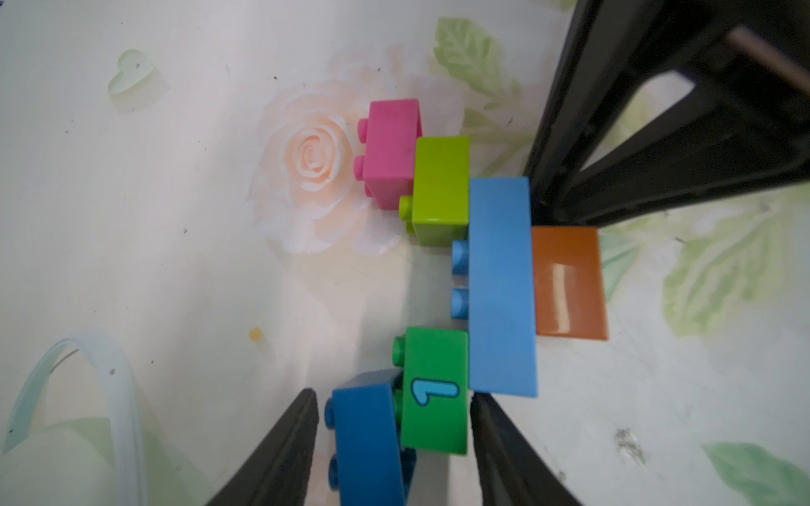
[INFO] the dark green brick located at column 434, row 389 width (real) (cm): 2
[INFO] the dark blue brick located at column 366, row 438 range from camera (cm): 9
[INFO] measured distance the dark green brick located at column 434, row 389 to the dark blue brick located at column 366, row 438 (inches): 1
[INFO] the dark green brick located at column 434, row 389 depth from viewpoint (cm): 9
